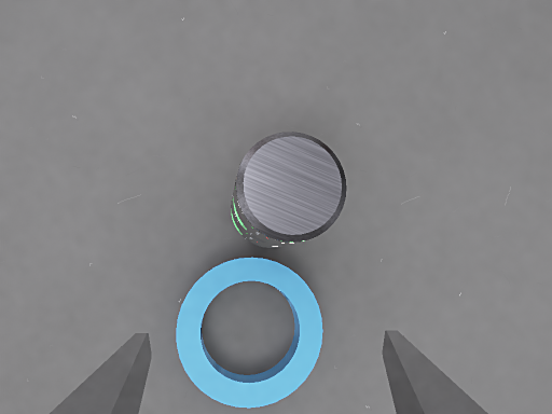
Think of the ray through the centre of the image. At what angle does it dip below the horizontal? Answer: 80 deg
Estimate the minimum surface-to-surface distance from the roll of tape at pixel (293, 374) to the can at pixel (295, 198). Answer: 0.9 centimeters
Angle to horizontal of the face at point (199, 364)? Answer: 0 deg
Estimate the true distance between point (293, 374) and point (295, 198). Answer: 15.7 centimeters
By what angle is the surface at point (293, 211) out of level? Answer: 0 deg
